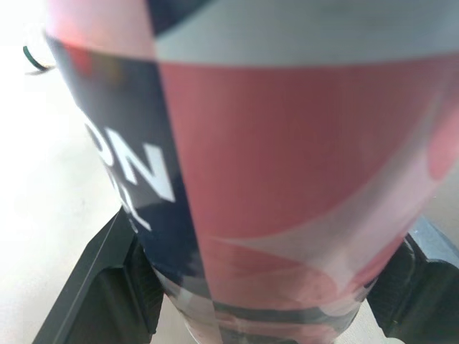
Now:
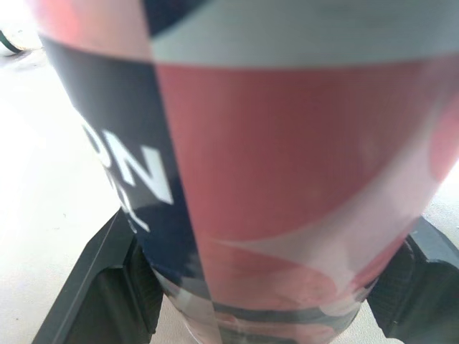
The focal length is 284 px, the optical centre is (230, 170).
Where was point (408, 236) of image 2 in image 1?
on the gripper
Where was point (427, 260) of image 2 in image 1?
on the gripper
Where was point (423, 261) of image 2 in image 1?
on the gripper
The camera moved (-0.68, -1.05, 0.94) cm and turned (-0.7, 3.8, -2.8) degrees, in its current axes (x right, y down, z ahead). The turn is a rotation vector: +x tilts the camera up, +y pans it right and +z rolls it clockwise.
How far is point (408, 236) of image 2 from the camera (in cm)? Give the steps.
Same point in image 1: it moves with the camera, so can't triangulate
Depth by eye ≈ 6.2 cm
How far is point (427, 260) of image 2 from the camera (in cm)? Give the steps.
Same point in image 1: it moves with the camera, so can't triangulate
Depth by eye ≈ 5.7 cm
